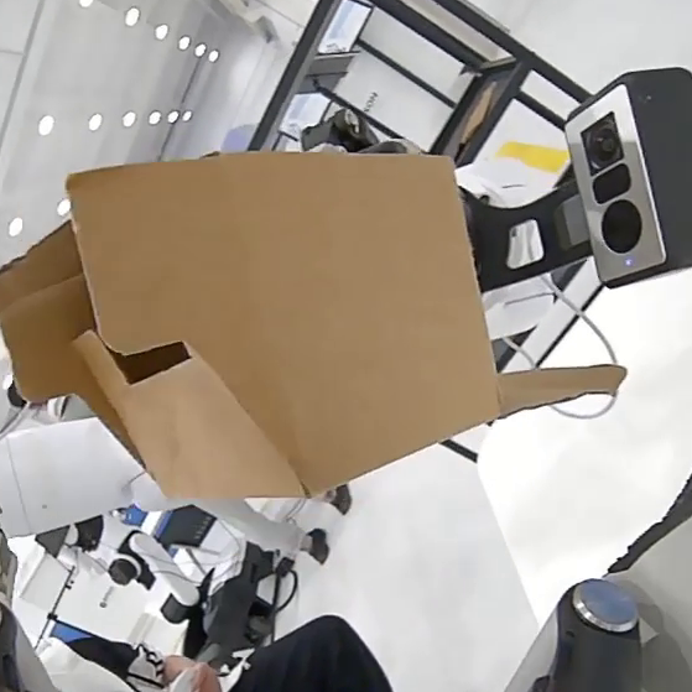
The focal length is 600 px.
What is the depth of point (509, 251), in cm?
28.1
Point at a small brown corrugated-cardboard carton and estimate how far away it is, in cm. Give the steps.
Position in the image: (270, 323)
Edge pixels: (266, 154), (300, 494)
Apparent size = √((300 - 266)² + (494 - 154)²) = 342 px
Real size ≈ 7.8 cm
Depth = focal length × real size / apparent size = 600 × 7.8 / 342 = 13.7 cm
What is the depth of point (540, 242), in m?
0.27
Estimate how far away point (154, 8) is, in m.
5.28
